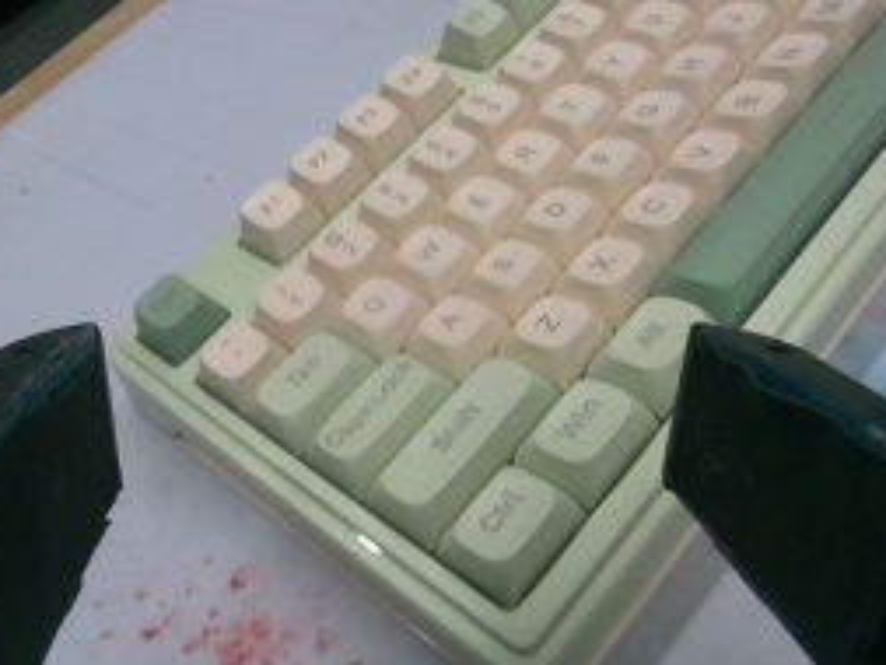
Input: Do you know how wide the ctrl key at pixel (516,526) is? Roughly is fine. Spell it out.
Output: Two centimetres
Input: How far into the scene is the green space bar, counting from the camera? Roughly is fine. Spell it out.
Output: Fifteen centimetres
